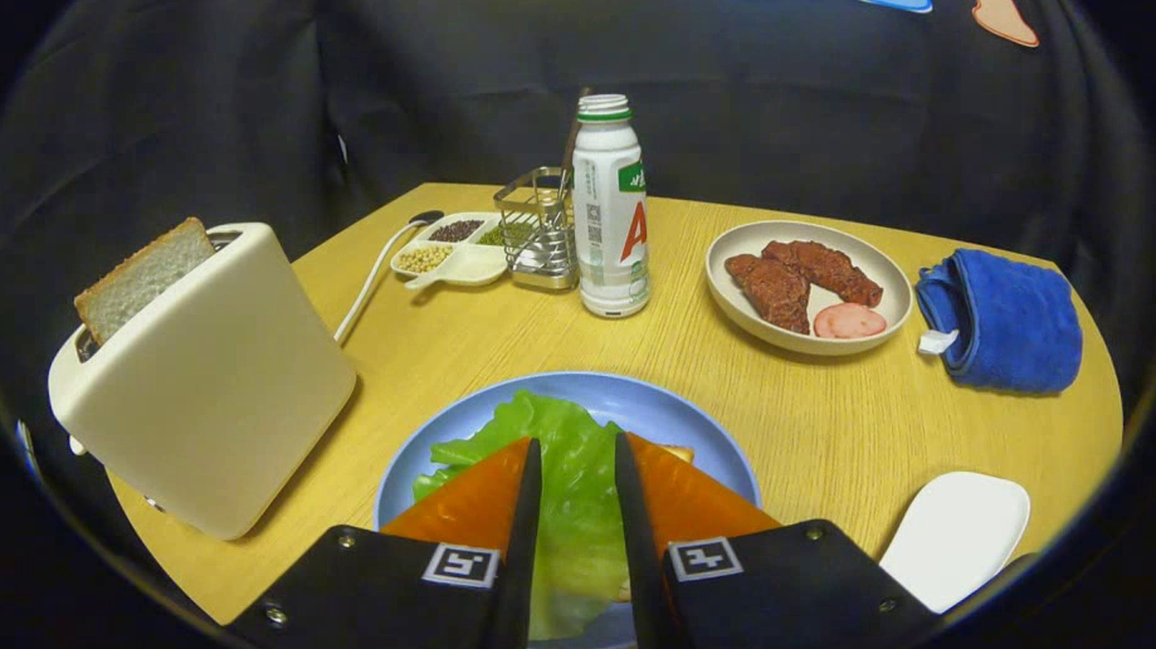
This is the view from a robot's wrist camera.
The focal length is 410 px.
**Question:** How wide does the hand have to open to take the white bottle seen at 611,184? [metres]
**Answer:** Roughly 0.054 m

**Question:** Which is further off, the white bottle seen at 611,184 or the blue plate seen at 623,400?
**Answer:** The white bottle

